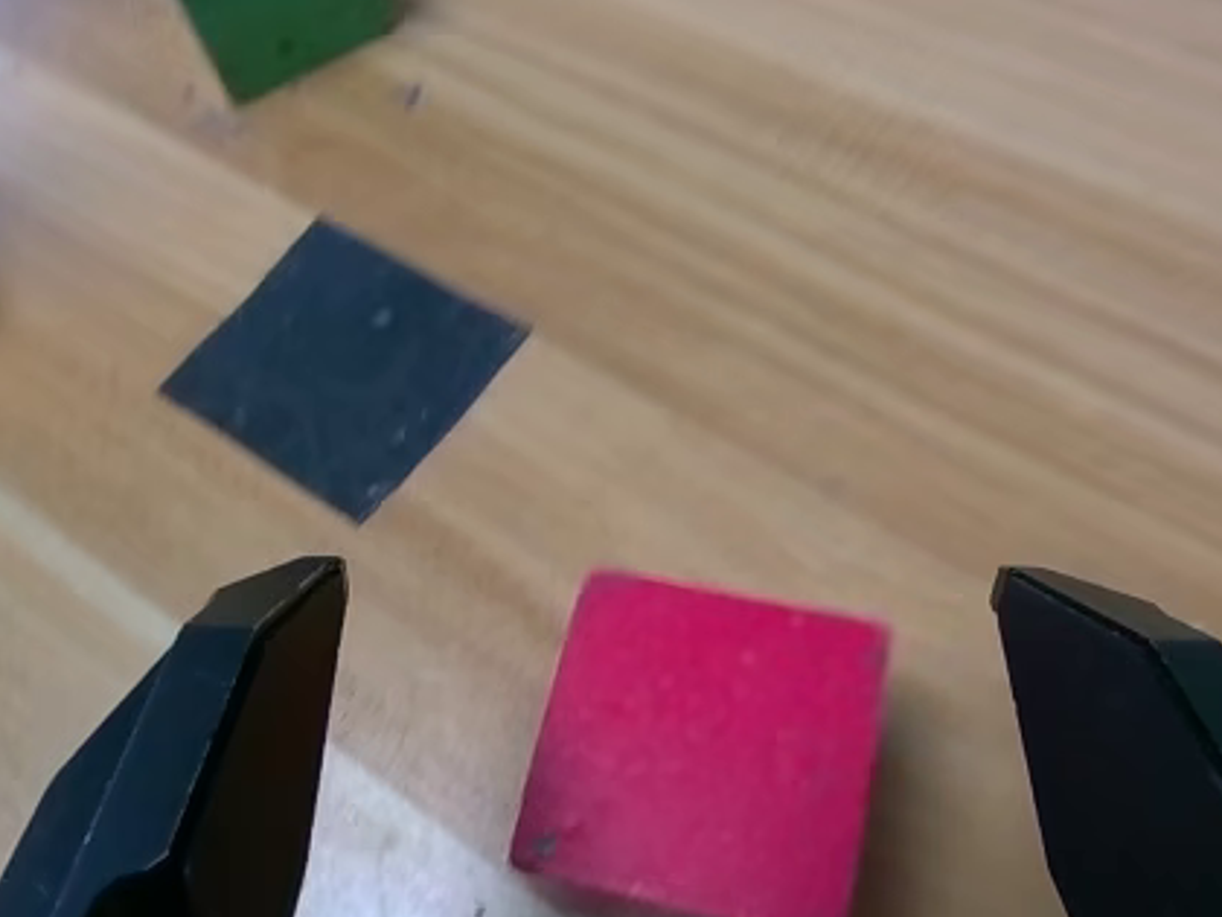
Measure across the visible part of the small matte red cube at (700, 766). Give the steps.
Real size ~ 4.0 cm
Opposite edges: (539, 735), (867, 800)
Size in pixels = sqrt((867 - 539)**2 + (800 - 735)**2) = 334 px
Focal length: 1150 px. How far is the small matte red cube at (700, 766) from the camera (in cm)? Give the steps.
Distance from the camera = focal length * real size / size in pixels = 1150 * 4.0 / 334 = 13.8 cm
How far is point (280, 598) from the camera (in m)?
0.112
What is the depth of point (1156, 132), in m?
0.216
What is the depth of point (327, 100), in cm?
25.5
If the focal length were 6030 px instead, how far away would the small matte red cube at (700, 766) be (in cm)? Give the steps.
Distance from the camera = focal length * real size / size in pixels = 6030 * 4.0 / 334 = 72.2 cm
